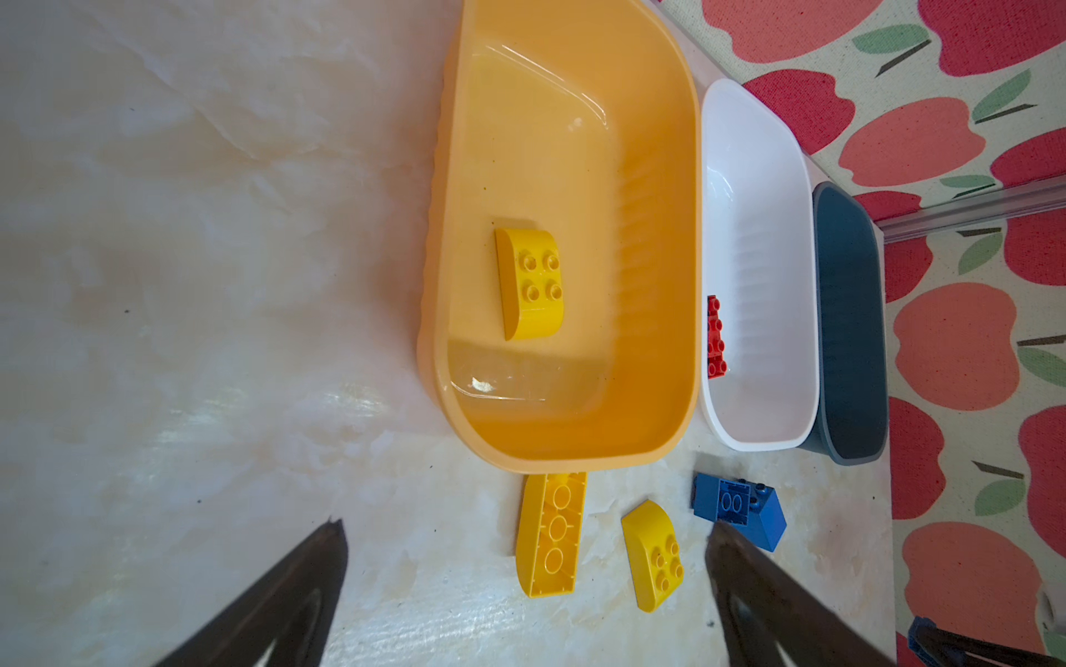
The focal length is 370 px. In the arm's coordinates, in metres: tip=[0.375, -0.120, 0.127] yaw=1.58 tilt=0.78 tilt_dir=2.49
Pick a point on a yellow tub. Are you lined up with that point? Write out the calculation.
Yellow tub: pixel (568, 135)
Going straight down, the gripper lands at: (403, 458)
Gap right in the picture: about 0.105 m
Gap up in the picture: about 0.196 m
Picture right, in the arm's axes = (cos(yaw), sin(yaw)) = (cos(1.58), sin(1.58)) = (-0.009, 1.000)
Picture up, in the arm's axes = (-sin(yaw), cos(yaw)) = (-1.000, -0.009)
Move = gap right * picture right + gap up * picture up = 0.105 * (-0.009, 1.000) + 0.196 * (-1.000, -0.009) = (-0.197, 0.103) m
New position = tip + move = (0.375, -0.120) + (-0.197, 0.103) = (0.178, -0.017) m
Distance to move = sqrt((-0.197)^2 + 0.103^2) = 0.222 m
Lined up (within 0.02 m)? 0.222 >= 0.02, so no
